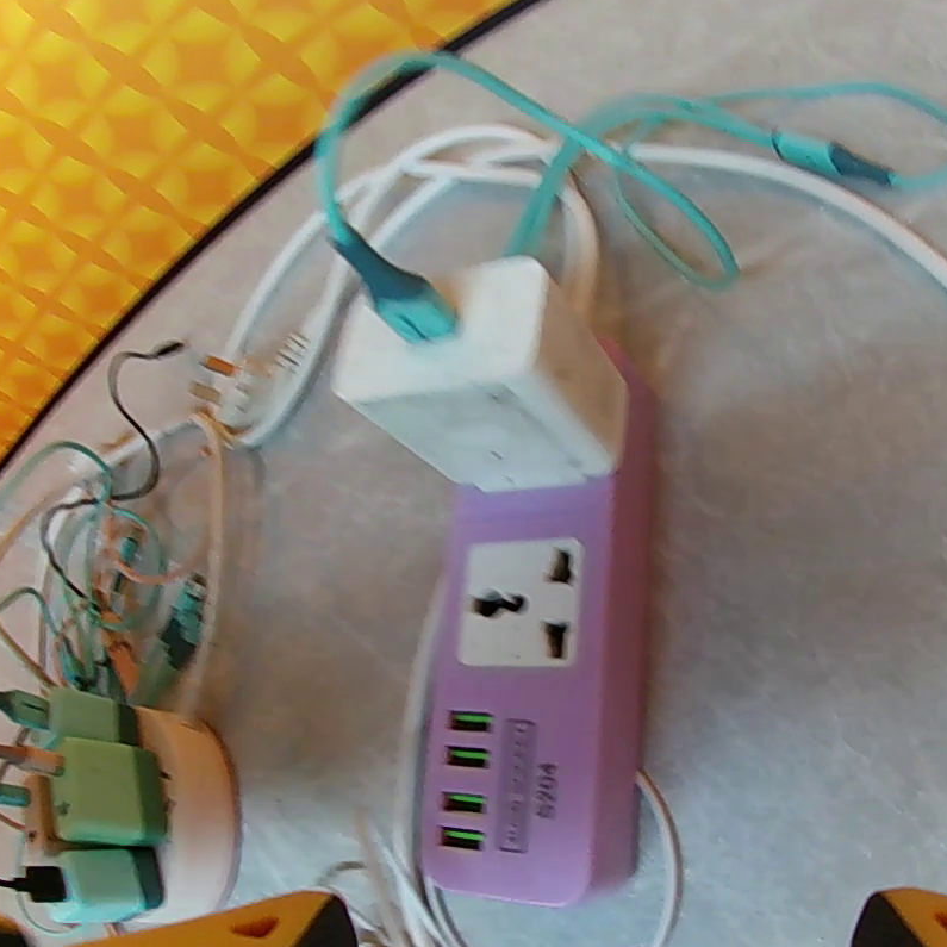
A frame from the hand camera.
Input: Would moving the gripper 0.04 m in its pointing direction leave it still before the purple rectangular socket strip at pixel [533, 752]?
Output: Yep
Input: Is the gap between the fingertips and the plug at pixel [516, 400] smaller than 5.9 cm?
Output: Nope
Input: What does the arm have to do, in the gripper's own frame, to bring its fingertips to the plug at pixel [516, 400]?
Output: Left 0.016 m, then up 0.027 m, then forward 0.109 m
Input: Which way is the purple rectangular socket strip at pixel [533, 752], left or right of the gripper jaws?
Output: Left
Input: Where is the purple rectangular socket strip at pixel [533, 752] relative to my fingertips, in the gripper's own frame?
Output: Left 0.014 m, then down 0.055 m, then forward 0.086 m
